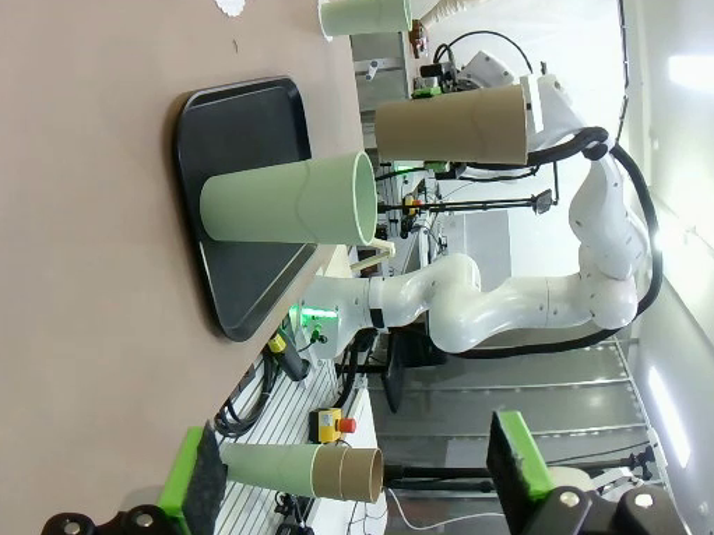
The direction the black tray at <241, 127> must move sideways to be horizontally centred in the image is right.
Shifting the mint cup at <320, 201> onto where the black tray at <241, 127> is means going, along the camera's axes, 104 mm to the left, 103 mm up and 144 mm forward.
